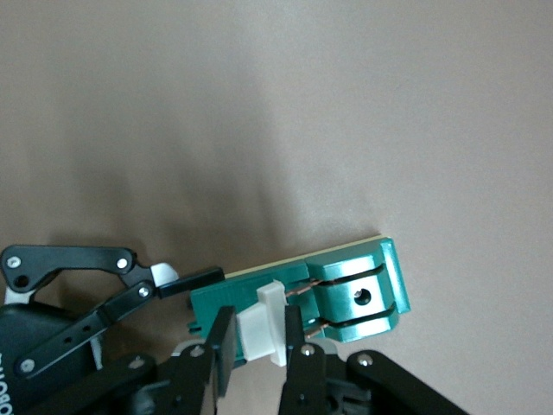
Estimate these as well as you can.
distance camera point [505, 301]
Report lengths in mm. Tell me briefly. 214 mm.
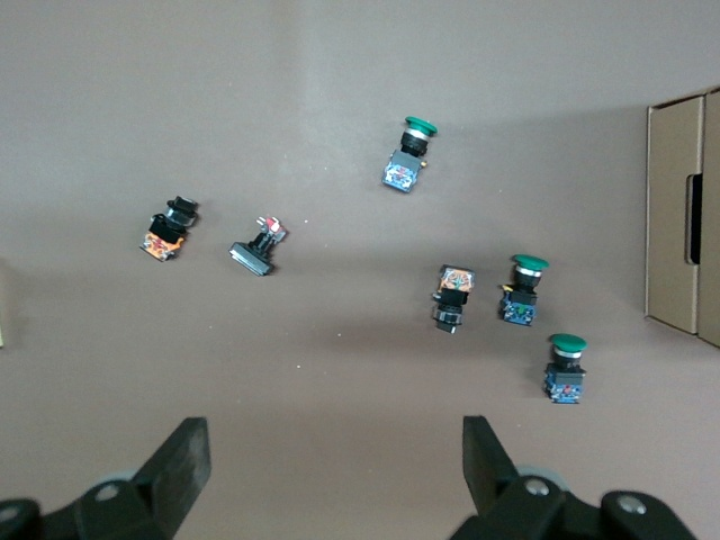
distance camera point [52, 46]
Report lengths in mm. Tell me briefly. 502 mm.
